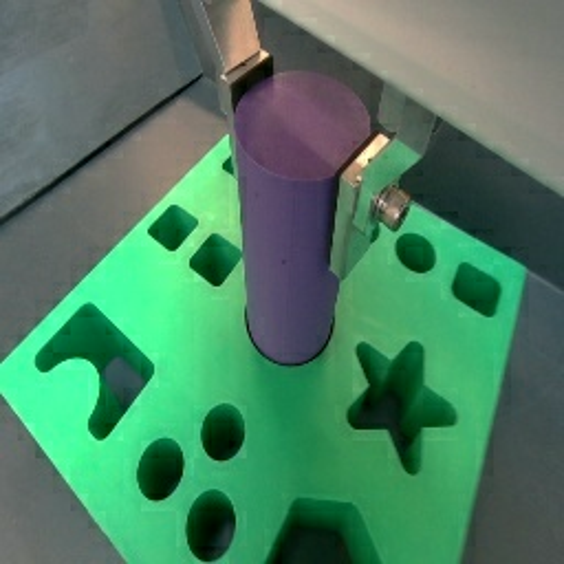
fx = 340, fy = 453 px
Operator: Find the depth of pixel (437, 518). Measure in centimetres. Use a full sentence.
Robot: The z-distance from the camera to pixel (437, 518) is 14.9 cm.
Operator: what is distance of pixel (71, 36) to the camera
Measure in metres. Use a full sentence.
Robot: Pixel (71, 36) lies at roughly 0.348 m from the camera.
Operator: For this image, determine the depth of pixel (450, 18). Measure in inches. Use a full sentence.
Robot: Pixel (450, 18) lies at roughly 2.5 in from the camera.
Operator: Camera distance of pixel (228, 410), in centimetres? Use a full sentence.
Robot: The range from the camera to pixel (228, 410) is 17.7 cm.
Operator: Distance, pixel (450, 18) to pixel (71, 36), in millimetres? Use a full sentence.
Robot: The distance of pixel (450, 18) from pixel (71, 36) is about 403 mm.
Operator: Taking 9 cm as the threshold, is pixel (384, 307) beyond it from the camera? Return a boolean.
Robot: true
